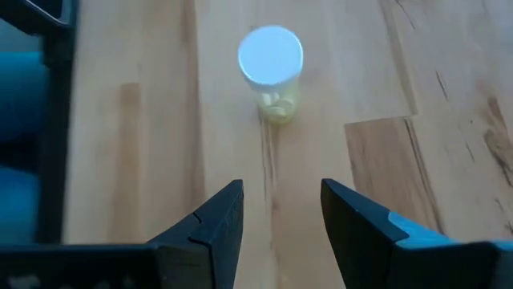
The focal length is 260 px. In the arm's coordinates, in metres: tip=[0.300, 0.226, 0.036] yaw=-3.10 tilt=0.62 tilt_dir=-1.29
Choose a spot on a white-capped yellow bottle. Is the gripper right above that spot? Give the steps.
White-capped yellow bottle: pixel (269, 48)
Going straight down, the gripper lands at: (293, 194)
Offset right in the picture: about -0.005 m
Offset up in the picture: about 0.054 m
Picture right, in the arm's axes = (cos(yaw), sin(yaw)) = (cos(-3.10), sin(-3.10)) = (-0.999, -0.042)
Picture up, in the arm's axes = (-sin(yaw), cos(yaw)) = (0.042, -0.999)
Move = offset right * picture right + offset up * picture up = -0.005 * (-0.999, -0.042) + 0.054 * (0.042, -0.999) = (0.007, -0.054) m
Goal = tip + move = (0.300, 0.226) + (0.007, -0.054) = (0.307, 0.172) m
Distance to move = sqrt(0.007^2 + (-0.054)^2) = 0.054 m
Lined up (within 0.02 m)? 0.054 >= 0.02, so no
